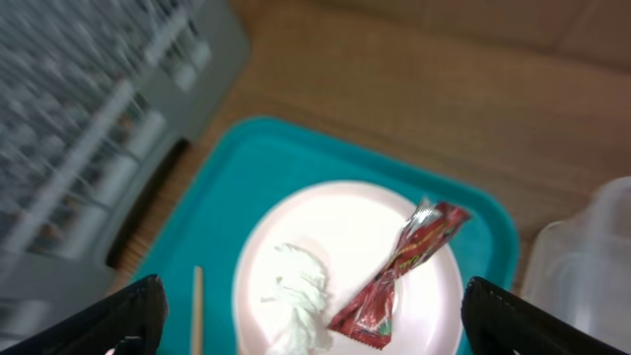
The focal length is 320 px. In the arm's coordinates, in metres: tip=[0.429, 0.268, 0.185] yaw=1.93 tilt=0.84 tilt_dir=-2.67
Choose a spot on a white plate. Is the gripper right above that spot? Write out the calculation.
White plate: pixel (340, 218)
Going straight down, the gripper lands at: (341, 305)
Offset right in the image: about 0.001 m
Offset up in the image: about 0.076 m
Image right, in the arm's axes = (cos(yaw), sin(yaw)) = (cos(1.93), sin(1.93)) = (-0.352, 0.936)
Image up, in the arm's axes = (-sin(yaw), cos(yaw)) = (-0.936, -0.352)
Move = offset right * image right + offset up * image up = 0.001 * (-0.352, 0.936) + 0.076 * (-0.936, -0.352) = (-0.071, -0.026) m
Goal = tip + move = (0.429, 0.268) + (-0.071, -0.026) = (0.358, 0.242) m
Distance to move = sqrt((-0.071)^2 + (-0.026)^2) = 0.076 m
Lined up (within 0.02 m)? 0.076 >= 0.02, so no
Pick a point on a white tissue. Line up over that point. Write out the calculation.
White tissue: pixel (299, 291)
Going straight down, the gripper lands at: (341, 305)
Offset right in the image: about -0.038 m
Offset up in the image: about 0.011 m
Image right, in the arm's axes = (cos(yaw), sin(yaw)) = (cos(1.93), sin(1.93)) = (-0.352, 0.936)
Image up, in the arm's axes = (-sin(yaw), cos(yaw)) = (-0.936, -0.352)
Move = offset right * image right + offset up * image up = -0.038 * (-0.352, 0.936) + 0.011 * (-0.936, -0.352) = (0.003, -0.039) m
Goal = tip + move = (0.429, 0.268) + (0.003, -0.039) = (0.432, 0.229) m
Distance to move = sqrt(0.003^2 + (-0.039)^2) = 0.039 m
Already lined up (within 0.02 m)? 0.039 >= 0.02, so no
